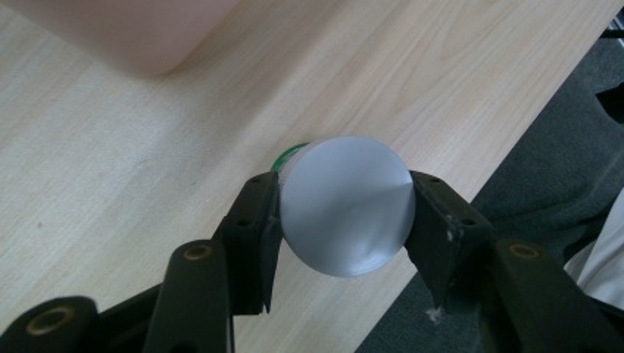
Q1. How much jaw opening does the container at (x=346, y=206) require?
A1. Looks like 4 cm.

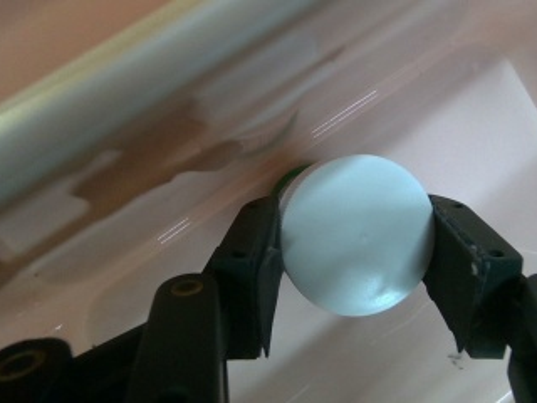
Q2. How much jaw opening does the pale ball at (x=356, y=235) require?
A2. Looks like 4 cm.

